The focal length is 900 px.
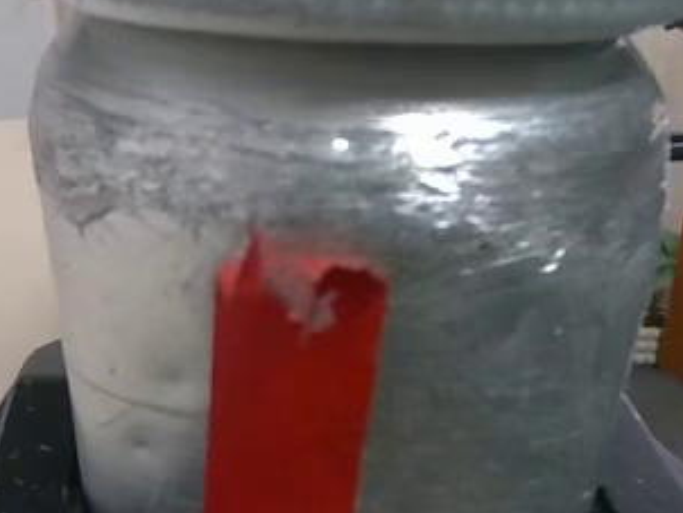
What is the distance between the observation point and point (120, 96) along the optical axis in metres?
0.056

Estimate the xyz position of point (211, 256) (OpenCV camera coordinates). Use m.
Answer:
(-0.008, 0.000, 0.055)

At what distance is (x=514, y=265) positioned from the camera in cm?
5.7

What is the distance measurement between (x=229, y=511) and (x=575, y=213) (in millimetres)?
29

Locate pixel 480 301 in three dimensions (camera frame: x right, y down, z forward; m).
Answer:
(0.008, 0.003, 0.056)

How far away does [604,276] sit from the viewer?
0.061 metres

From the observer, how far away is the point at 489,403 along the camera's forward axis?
5.8 centimetres

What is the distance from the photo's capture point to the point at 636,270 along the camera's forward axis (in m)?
0.063

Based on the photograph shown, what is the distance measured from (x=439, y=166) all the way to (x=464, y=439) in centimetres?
1.7

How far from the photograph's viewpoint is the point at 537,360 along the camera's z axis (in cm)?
5.9

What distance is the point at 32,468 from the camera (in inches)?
2.55

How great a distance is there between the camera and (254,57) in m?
0.055

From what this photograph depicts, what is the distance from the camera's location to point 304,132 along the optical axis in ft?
0.179

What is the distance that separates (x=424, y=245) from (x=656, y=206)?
0.061ft

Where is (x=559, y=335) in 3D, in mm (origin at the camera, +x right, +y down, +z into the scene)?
(14, 5, 59)
